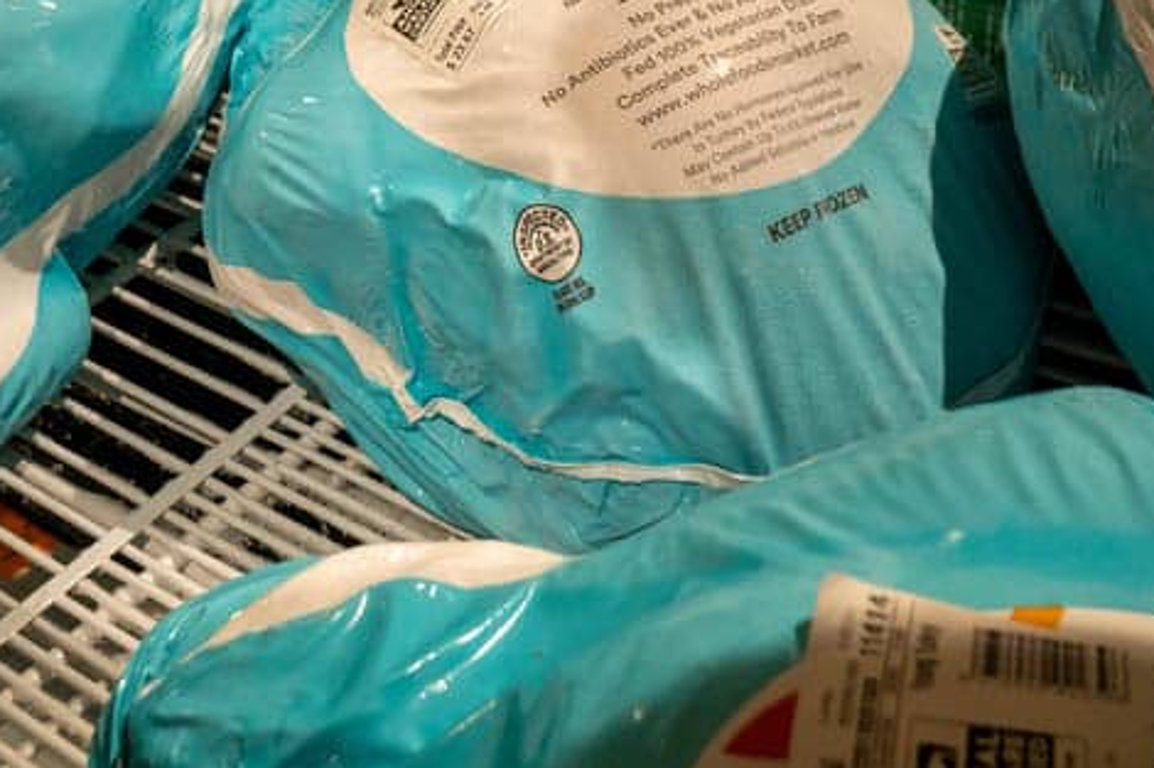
Q: Does the barcode on label at (1049, 663) sit beyond the 80 cm mark from the camera? True or false?
A: false
Q: What's the spatial distance between point (877, 128) and the barcode on label at (1049, 663) in cm? No need to be exact.
A: Looks like 23 cm.
Q: Calculate the distance from the weight label sticker at (1015, 752) to point (720, 330). I need it in cm. No need to be exact.
A: It comes to 21 cm.
Q: Range to point (720, 330) in cm? No need to be exact.
A: Roughly 55 cm.
Q: Which one is less deep in the scene, point (634, 226) or the weight label sticker at (1015, 752)?
A: the weight label sticker at (1015, 752)
Q: Guess how far point (60, 158) is from the lens. I need it in cm. No need to be exact.
A: 64 cm or so.
Q: What's the camera depth reading for point (877, 128) in cm? No need to be exact.
A: Looks like 57 cm.
Q: Tell me the distance between point (60, 158) and point (634, 226). I need it in cm. No need to be exact.
A: That's roughly 22 cm.
